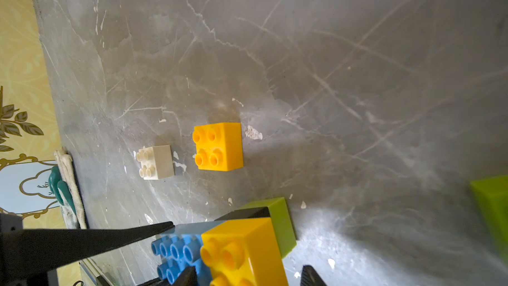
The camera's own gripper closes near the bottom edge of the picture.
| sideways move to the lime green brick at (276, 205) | right: 1.7 centimeters |
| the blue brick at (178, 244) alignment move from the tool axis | left: 3.6 centimeters, up: 1.1 centimeters |
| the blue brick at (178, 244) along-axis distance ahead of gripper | 0.8 centimeters |
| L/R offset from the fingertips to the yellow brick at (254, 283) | right: 0.2 centimeters |
